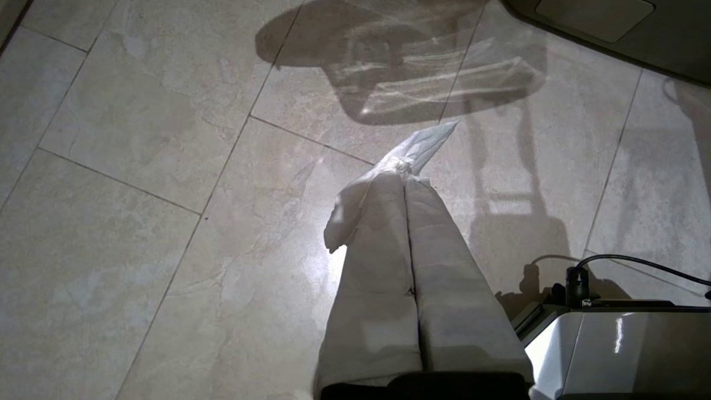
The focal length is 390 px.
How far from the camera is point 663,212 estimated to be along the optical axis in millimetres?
740

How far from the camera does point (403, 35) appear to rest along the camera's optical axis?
79.9 cm

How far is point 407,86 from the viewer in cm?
78.5

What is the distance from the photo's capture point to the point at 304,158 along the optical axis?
0.771m

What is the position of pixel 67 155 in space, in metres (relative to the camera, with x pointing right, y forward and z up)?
(-0.563, 0.780, 0.088)

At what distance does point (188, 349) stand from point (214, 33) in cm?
62.1

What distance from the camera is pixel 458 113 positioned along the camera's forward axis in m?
0.776

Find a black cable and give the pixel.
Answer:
[657, 265]

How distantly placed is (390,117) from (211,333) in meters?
0.534

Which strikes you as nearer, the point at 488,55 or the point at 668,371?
the point at 668,371

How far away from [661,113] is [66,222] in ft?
3.909

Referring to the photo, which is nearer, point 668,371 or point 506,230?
point 668,371

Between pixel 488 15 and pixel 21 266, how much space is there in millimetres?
1042

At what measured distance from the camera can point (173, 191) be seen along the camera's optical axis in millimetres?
768

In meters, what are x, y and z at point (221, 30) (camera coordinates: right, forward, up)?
(-0.271, 0.807, 0.345)

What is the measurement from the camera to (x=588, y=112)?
771 mm

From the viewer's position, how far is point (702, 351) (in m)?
0.456
